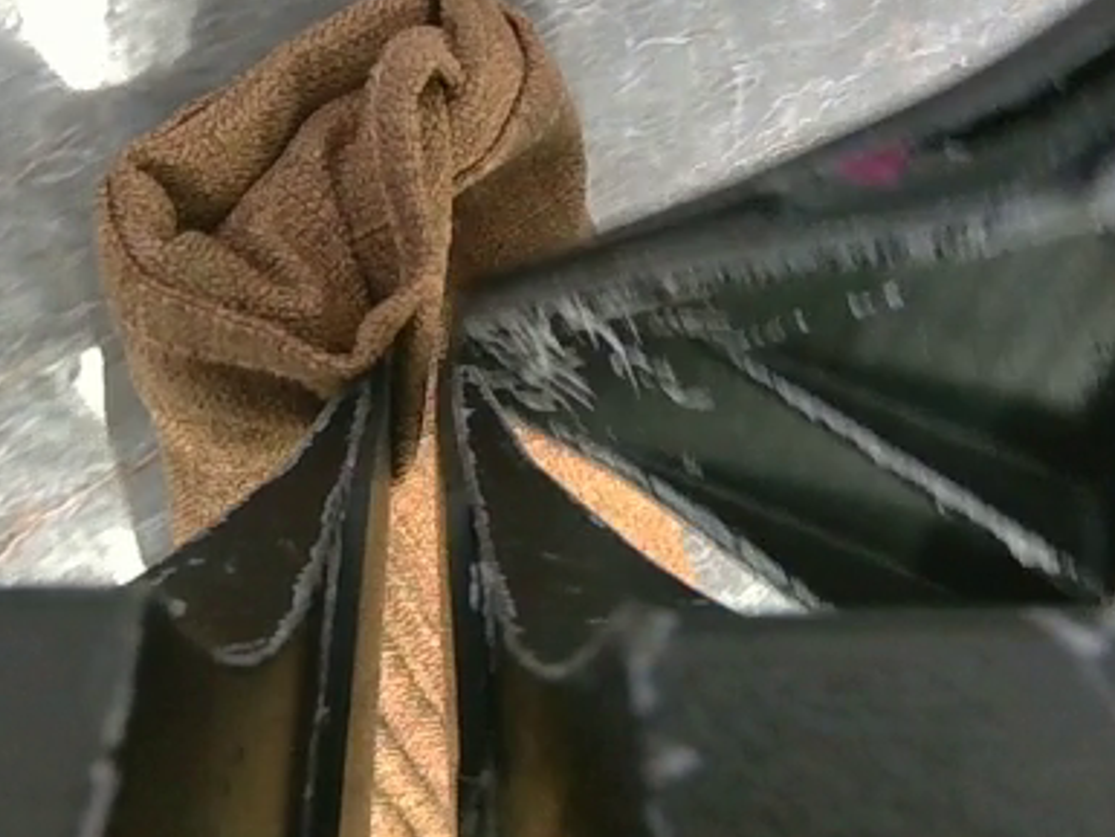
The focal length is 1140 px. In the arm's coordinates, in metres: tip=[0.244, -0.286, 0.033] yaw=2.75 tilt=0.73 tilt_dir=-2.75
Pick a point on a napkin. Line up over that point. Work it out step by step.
Napkin: at (305, 209)
Spot straight below the gripper: (409, 395)
Gap right in the image ≈ -0.008 m
Gap up in the image ≈ 0.025 m
Image right, in the arm's axes = (cos(yaw), sin(yaw)) = (cos(2.75), sin(2.75)) = (-0.924, 0.382)
Image up, in the arm's axes = (-sin(yaw), cos(yaw)) = (-0.382, -0.924)
Move = gap right × image right + gap up × image up = -0.008 × (-0.924, 0.382) + 0.025 × (-0.382, -0.924) = (-0.002, -0.026) m
New position = tip + move = (0.244, -0.286) + (-0.002, -0.026) = (0.242, -0.312) m
Length of the move = √((-0.002)² + (-0.026)²) = 0.026 m
Lined up already (within 0.02 m)? 0.026 ≥ 0.02, so no
